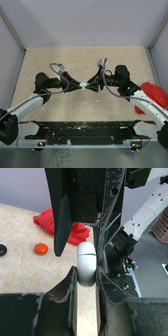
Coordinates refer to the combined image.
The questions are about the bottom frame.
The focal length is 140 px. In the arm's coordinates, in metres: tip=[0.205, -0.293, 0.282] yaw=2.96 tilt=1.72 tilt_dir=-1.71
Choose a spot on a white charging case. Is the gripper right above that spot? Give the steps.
White charging case: pixel (86, 259)
Spot straight below the gripper: (87, 269)
Error right in the picture ≈ -0.006 m
Error up in the picture ≈ -0.007 m (as if seen from straight overhead; perspective puts the point's pixel above the landing spot)
Picture right, in the arm's axes = (cos(yaw), sin(yaw)) = (cos(2.96), sin(2.96)) = (-0.984, 0.181)
Picture up, in the arm's axes = (-sin(yaw), cos(yaw)) = (-0.181, -0.984)
Move = error right · picture right + error up · picture up = -0.006 · (-0.984, 0.181) + (-0.007) · (-0.181, -0.984) = (0.007, 0.006) m
Goal = tip + move = (0.205, -0.293) + (0.007, 0.006) = (0.212, -0.287) m
Length of the move = √(0.007² + 0.006²) = 0.009 m
Lined up (within 0.02 m)? 0.009 < 0.02, so yes
